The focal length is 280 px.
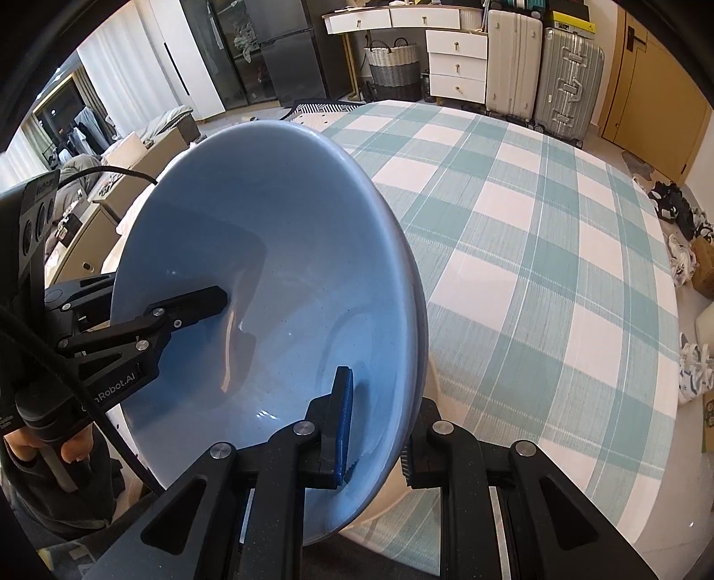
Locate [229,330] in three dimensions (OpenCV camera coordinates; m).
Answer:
(-0.092, 0.014, 0.164)

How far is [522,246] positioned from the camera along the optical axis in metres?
0.249

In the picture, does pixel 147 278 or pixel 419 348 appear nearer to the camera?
pixel 419 348

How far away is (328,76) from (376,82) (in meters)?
0.355

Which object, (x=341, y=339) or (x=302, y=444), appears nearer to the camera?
(x=302, y=444)

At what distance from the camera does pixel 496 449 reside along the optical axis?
6.9 cm

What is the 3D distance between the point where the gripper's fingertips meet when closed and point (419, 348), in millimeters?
69

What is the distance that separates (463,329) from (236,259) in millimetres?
179

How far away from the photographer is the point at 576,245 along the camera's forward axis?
0.790 ft

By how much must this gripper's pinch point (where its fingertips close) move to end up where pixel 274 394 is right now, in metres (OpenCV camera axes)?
(-0.058, 0.015, 0.024)

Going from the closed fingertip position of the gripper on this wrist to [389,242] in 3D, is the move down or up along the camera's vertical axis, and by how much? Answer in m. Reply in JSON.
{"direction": "up", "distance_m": 0.053}

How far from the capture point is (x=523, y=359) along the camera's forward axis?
0.649 feet

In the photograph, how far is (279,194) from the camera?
0.385 ft

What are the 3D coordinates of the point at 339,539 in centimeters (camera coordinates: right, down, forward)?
(-2.3, 17.7, 15.4)

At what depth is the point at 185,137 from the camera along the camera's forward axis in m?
1.041

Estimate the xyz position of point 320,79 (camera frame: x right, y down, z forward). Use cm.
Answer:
(-32.6, -151.6, 132.4)

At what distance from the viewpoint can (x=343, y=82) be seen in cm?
144.2

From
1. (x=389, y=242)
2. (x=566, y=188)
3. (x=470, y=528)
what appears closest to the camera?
(x=470, y=528)

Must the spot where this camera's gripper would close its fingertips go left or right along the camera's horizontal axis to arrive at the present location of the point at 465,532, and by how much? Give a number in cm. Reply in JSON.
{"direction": "right", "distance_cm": 1.9}

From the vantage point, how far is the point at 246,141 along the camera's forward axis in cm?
9.6

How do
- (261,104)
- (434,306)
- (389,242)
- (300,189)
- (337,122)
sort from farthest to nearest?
1. (261,104)
2. (337,122)
3. (434,306)
4. (300,189)
5. (389,242)

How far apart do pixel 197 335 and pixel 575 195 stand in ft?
1.489

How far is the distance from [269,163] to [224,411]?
0.491 feet

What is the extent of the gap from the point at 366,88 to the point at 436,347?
1984 millimetres

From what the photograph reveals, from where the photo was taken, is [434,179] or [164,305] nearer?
[164,305]

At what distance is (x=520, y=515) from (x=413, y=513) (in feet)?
0.492

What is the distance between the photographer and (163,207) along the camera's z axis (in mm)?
118
